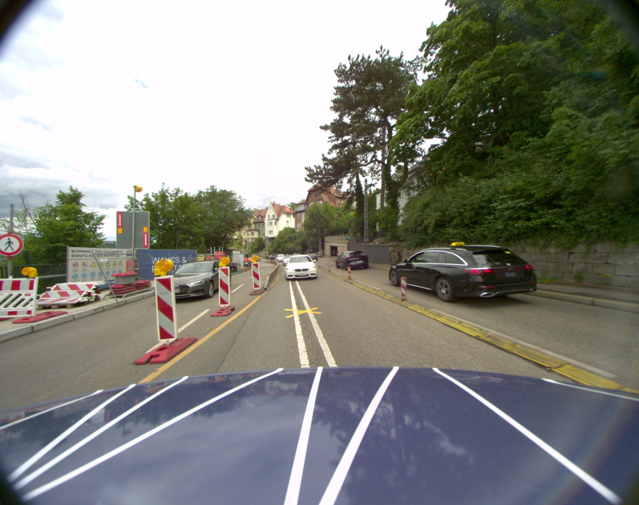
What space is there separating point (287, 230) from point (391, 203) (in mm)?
53013

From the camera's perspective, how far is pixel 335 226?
52.8m

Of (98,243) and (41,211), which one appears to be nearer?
(41,211)

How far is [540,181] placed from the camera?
22.5 feet

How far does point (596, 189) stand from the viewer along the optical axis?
546 cm

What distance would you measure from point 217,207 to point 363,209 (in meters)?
21.8

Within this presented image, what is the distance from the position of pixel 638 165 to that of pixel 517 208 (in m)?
2.96

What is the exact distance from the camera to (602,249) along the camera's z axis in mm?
5992

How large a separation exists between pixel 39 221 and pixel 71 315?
712 cm

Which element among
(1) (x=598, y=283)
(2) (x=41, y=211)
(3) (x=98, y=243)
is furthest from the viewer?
(3) (x=98, y=243)

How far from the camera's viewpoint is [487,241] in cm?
933

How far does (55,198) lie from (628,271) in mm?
22486

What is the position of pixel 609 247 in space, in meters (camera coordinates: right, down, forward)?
(7.53, -0.18, 5.86)

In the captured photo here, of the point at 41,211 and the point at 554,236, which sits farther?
the point at 41,211

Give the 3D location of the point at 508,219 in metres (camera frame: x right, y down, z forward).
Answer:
(6.51, -1.22, 7.79)

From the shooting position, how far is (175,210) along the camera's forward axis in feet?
62.6

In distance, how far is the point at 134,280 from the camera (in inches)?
362

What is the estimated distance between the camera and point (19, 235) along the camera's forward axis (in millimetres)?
10234

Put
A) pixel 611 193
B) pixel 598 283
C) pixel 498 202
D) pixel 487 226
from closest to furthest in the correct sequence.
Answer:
pixel 611 193
pixel 598 283
pixel 498 202
pixel 487 226

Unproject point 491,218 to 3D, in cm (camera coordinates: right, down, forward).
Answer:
(691, -147, 906)

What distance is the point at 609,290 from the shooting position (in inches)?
229

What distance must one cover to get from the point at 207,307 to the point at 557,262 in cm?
1125

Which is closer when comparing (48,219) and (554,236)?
(554,236)
